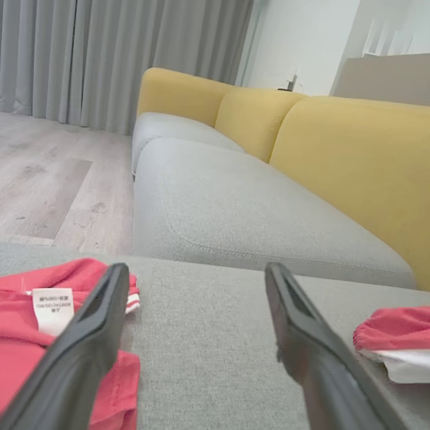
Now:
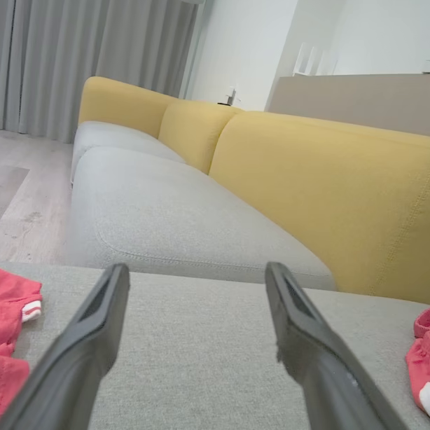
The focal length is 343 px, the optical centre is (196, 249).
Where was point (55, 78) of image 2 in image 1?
[114, 71]
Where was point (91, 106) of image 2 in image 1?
[149, 98]
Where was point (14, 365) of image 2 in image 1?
[127, 359]
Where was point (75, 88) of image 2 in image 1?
[133, 80]
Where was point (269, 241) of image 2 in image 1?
[344, 234]
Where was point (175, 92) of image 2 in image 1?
[231, 79]
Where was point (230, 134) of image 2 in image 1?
[293, 122]
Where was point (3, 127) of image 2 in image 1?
[66, 121]
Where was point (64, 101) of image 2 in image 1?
[123, 94]
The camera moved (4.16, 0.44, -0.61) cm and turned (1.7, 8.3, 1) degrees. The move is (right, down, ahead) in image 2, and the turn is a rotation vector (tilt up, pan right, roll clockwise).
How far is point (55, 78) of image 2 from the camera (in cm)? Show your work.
Match in image 1: (114, 71)
Lens distortion: small
With the camera's turn undone = (114, 71) rotated by (-1.7, -8.3, -1) degrees = (58, 78)
Shift in x = 58 - 55 = 3 px, too small to triangulate
Depth ≈ 309.2 cm
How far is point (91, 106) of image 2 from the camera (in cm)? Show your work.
Match in image 1: (149, 98)
Lens distortion: small
With the camera's turn undone = (149, 98) rotated by (-1.7, -8.3, -1) degrees = (95, 107)
Shift in x = 95 - 91 = 4 px, too small to triangulate
Depth ≈ 256.1 cm
